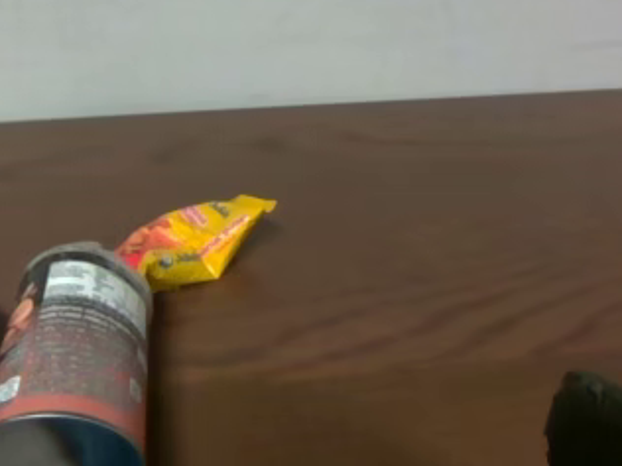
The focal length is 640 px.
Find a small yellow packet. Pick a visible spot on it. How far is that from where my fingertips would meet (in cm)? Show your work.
Where the fingertips would meet: pixel (232, 422), depth ≈ 9.5 cm
Small yellow packet: pixel (182, 248), depth ≈ 37.5 cm
Forward = object depth - fingertip depth = 37.5 - 9.5 = 28.0 cm
Right of the fingertips ≈ -3.0 cm
Down from the fingertips ≈ 0.1 cm
Straight-line distance = √(forward² + right² + down²) = √(28.0² + (-3.0)² + 0.1²) = 28.2 cm
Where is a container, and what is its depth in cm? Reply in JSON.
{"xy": [54, 463], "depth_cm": 23.3}
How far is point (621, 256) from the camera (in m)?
0.404
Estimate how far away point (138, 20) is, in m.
0.559
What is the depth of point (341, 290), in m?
0.381
